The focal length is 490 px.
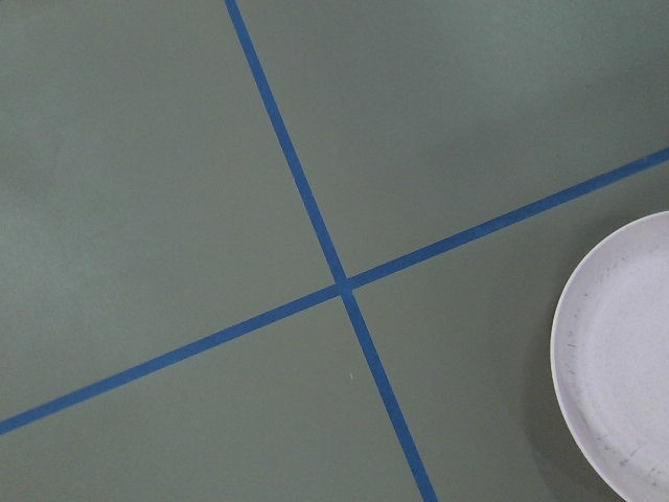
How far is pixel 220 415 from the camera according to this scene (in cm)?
38.4

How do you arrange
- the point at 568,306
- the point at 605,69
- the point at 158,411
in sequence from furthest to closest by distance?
the point at 605,69 > the point at 158,411 > the point at 568,306

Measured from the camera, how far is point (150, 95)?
1.477 feet

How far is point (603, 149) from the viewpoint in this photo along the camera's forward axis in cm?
40.4

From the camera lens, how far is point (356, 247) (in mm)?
404

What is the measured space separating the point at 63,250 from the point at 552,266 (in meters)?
0.413

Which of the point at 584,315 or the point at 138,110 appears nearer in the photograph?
the point at 584,315

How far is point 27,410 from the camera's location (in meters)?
0.398

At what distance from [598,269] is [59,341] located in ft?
1.439

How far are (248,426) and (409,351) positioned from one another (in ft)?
0.455

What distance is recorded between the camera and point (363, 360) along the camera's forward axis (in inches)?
15.11

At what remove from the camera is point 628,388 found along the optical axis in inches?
14.11

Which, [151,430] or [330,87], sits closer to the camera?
[151,430]

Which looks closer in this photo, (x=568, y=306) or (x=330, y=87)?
(x=568, y=306)

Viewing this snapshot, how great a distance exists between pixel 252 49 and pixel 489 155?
236mm

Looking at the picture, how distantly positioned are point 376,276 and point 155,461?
0.227 m

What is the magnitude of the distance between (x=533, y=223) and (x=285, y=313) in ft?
0.704

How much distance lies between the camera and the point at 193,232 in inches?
16.46

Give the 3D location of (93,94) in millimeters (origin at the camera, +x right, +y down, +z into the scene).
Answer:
(-227, -150, 456)

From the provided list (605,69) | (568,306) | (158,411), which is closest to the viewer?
(568,306)

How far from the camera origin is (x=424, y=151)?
0.416 metres

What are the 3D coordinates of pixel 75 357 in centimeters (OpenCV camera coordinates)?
(-21.5, 8.6, 40.4)

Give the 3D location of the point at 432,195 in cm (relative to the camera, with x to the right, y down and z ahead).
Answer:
(8.1, -4.9, 40.8)
